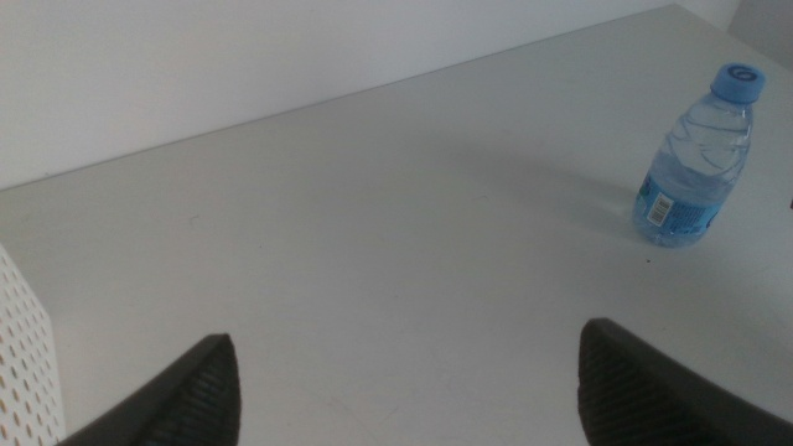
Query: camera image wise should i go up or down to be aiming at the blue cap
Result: Up.
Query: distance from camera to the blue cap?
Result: Around 40 centimetres.
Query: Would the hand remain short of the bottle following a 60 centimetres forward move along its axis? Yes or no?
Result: No.
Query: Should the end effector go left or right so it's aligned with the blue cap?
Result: Right.
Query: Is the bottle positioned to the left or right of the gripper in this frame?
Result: Right.
